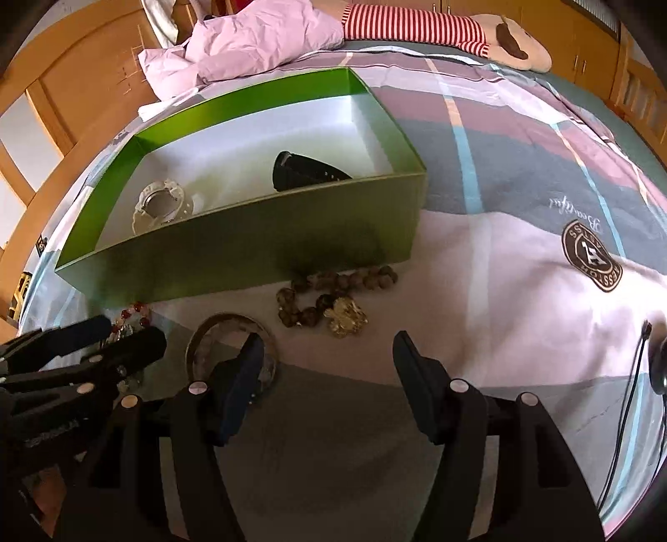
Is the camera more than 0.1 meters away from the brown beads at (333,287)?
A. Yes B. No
A
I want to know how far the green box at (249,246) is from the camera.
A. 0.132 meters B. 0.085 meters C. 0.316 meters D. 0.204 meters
A
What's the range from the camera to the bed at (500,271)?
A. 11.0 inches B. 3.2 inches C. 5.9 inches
C
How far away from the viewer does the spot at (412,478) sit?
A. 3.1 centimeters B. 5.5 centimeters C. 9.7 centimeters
C
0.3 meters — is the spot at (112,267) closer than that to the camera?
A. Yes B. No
A
